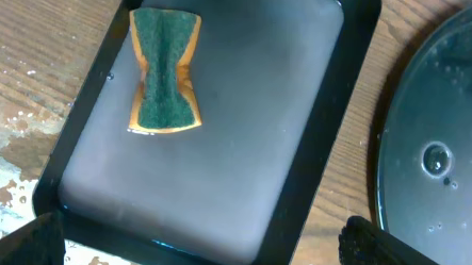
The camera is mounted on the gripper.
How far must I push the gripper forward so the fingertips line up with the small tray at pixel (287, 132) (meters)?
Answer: 0.189 meters
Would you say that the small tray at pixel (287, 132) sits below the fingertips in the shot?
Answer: no
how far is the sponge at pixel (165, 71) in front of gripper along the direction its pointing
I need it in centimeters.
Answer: 16.4 centimeters
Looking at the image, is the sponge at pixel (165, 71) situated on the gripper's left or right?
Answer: left
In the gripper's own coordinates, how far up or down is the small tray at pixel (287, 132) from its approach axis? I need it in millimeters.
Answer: 75 millimeters down
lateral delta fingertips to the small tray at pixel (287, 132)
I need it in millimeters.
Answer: 73 millimeters right
